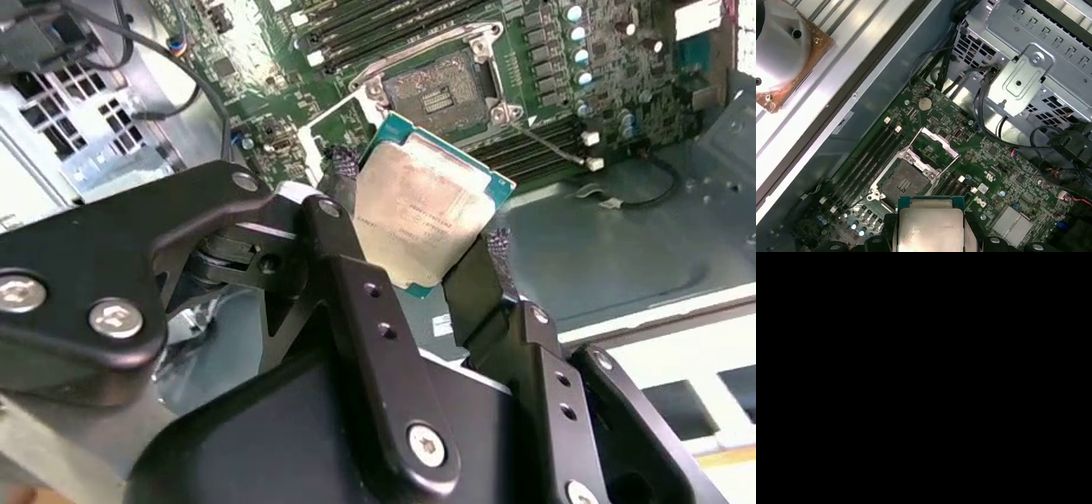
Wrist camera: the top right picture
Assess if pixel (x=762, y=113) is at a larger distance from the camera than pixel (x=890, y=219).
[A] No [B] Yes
B

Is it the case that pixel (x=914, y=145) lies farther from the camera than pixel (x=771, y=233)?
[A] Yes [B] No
A

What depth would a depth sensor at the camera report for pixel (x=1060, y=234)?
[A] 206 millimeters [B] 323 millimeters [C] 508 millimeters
B

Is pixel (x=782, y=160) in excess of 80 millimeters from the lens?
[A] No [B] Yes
B

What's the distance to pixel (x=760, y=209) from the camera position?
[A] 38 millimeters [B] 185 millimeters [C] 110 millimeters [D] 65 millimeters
B

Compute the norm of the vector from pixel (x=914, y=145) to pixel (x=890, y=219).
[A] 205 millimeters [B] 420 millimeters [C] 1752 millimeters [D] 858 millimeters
A

